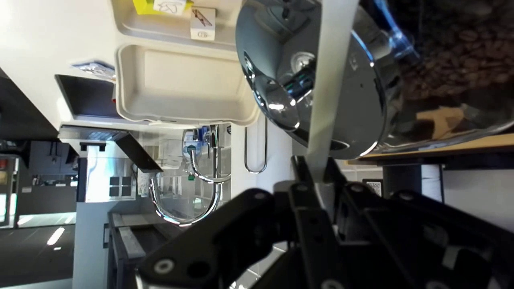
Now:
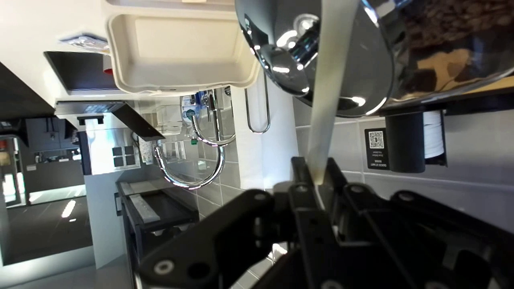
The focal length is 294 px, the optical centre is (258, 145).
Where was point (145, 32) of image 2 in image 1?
[153, 64]
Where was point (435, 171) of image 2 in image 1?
hidden
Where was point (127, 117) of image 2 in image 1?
[128, 147]
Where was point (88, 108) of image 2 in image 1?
[92, 134]
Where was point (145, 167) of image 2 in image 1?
[139, 200]
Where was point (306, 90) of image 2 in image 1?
[297, 125]
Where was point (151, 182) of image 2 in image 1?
[143, 216]
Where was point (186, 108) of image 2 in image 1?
[187, 143]
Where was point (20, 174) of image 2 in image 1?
[14, 195]
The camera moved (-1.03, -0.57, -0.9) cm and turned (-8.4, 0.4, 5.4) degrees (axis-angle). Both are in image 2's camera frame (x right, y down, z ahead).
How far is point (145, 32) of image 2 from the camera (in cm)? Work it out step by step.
Same point in image 1: (153, 64)
Lens distortion: small
Without the rotation = (153, 64) rotated by (8.4, -0.4, -5.4) degrees = (136, 26)
Parallax in x = 136 - 145 = -9 px, too small to triangulate
Estimated depth ≈ 45.7 cm
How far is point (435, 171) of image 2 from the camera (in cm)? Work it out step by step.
Same point in image 1: hidden, so can't triangulate
Estimated depth ≈ 44.6 cm
